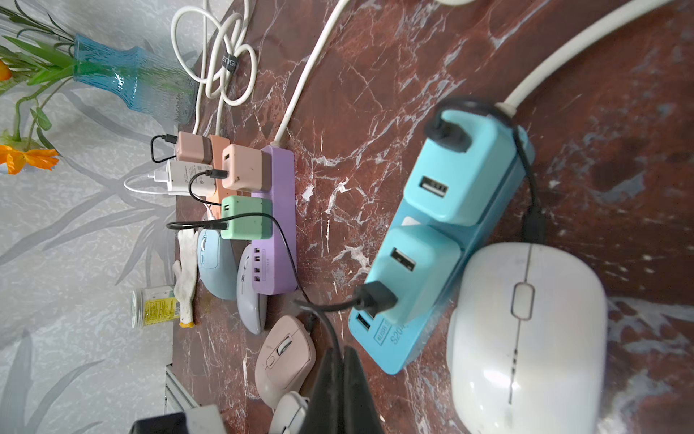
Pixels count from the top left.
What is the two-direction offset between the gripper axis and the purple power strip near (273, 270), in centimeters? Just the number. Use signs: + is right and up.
-7.2, -7.7
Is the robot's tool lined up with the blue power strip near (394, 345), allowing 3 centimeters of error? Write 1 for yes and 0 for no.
0
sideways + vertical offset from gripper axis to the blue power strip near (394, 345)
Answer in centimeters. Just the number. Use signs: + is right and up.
3.6, -5.5
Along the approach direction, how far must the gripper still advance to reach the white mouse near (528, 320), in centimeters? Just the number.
2.0
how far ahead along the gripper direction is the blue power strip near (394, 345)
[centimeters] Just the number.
4.8
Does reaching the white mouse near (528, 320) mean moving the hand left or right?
right
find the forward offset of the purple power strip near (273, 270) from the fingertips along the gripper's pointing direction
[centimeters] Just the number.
15.0
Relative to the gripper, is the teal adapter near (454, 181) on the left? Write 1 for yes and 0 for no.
0
